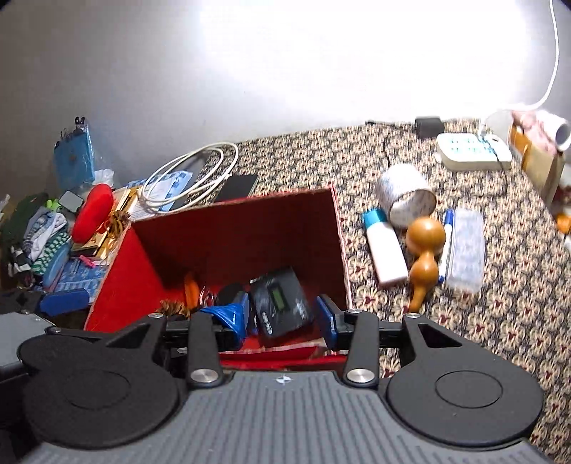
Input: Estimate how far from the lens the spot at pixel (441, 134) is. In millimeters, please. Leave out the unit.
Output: 486
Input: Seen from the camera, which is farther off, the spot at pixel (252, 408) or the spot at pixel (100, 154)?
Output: spot at pixel (100, 154)
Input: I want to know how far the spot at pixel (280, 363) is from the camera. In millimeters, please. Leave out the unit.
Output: 172
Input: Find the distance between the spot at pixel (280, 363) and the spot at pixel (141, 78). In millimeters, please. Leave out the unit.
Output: 714
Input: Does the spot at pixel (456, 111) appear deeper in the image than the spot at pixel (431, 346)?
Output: Yes.
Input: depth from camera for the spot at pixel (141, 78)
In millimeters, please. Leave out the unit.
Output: 533
